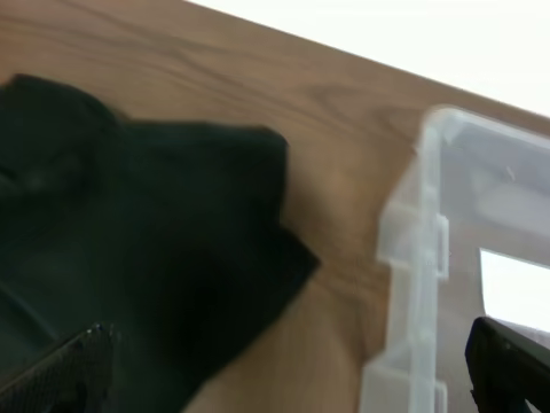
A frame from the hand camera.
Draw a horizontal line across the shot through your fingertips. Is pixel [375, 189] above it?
Yes.
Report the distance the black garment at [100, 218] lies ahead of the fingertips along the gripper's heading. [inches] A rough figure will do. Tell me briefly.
Roughly 6 in ahead of the tips.
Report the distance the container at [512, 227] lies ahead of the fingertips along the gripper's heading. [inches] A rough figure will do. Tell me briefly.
Roughly 11 in ahead of the tips.
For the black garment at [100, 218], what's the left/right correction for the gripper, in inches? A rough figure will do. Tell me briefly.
For the black garment at [100, 218]: 5 in left.
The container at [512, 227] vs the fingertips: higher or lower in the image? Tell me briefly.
In the image, the container at [512, 227] appears higher than the fingertips.
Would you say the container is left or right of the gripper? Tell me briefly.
I'm going with right.
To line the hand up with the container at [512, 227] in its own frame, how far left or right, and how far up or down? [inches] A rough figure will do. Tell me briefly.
The gripper should go 10 in right and 5 in down.
